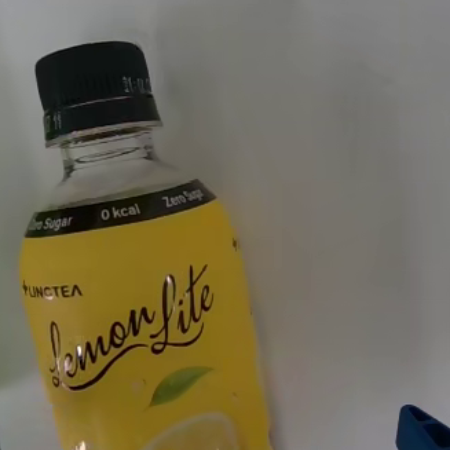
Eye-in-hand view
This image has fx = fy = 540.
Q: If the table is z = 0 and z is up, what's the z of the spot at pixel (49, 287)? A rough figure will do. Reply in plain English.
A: Measured up from the table, the spot at pixel (49, 287) is at 62 mm.
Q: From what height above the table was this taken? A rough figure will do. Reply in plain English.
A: The lens's height over the table is 177 mm.
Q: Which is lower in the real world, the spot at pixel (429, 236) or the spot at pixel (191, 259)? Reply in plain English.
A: The one that's lower is the spot at pixel (429, 236).
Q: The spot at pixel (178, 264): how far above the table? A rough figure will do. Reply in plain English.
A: The spot at pixel (178, 264) is 55 mm above the table.
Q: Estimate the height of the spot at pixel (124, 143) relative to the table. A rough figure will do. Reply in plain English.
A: Relative to the table, the height of the spot at pixel (124, 143) is 39 mm.
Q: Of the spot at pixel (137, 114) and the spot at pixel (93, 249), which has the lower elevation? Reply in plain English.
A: The one that's lower is the spot at pixel (137, 114).
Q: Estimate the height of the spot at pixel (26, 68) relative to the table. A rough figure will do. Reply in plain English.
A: Measured up from the table, the spot at pixel (26, 68) is at 0 mm.
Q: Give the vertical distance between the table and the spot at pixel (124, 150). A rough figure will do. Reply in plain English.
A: Measured up from the table, the spot at pixel (124, 150) is at 39 mm.
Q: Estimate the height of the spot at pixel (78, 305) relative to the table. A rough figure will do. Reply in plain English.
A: Measured up from the table, the spot at pixel (78, 305) is at 64 mm.
